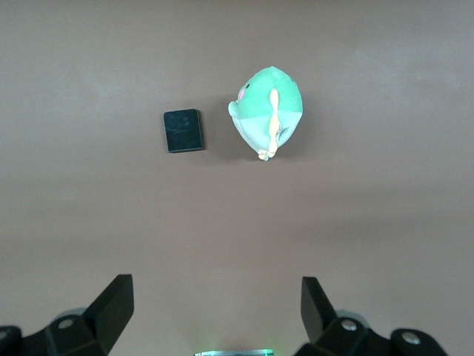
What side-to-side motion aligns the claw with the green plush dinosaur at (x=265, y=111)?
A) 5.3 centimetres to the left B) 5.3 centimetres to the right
B

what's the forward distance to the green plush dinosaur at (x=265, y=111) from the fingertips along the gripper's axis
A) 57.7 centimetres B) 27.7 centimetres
B

